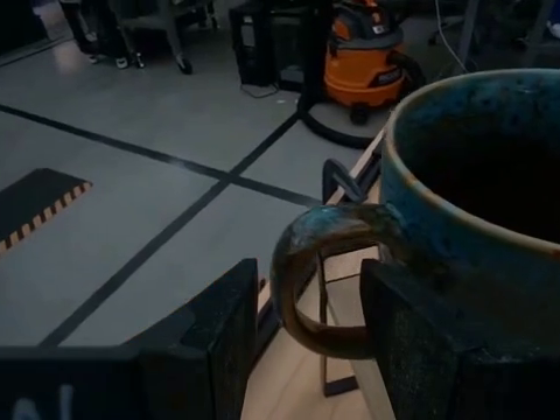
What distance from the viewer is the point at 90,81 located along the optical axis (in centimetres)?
325.4

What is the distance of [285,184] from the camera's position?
1929 mm

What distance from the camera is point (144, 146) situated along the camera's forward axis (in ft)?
7.71

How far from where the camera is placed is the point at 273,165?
2067 mm

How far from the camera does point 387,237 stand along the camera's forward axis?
10.4 cm

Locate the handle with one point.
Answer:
(316, 286)

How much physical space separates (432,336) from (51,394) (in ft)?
0.19

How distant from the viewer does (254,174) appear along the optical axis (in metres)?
2.03

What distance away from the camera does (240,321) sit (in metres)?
0.08

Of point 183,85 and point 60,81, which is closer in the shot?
point 183,85

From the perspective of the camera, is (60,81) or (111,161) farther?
(60,81)

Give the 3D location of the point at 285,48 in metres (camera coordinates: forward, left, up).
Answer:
(2.598, -0.035, 1.109)

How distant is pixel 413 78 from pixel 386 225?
2365 millimetres

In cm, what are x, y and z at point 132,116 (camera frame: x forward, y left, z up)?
(268.8, 105.0, 66.8)

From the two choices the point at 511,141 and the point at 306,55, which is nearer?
the point at 511,141

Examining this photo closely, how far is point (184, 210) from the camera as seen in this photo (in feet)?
6.08

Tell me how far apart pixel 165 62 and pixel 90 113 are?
97.4cm

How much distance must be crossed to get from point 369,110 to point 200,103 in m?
1.21
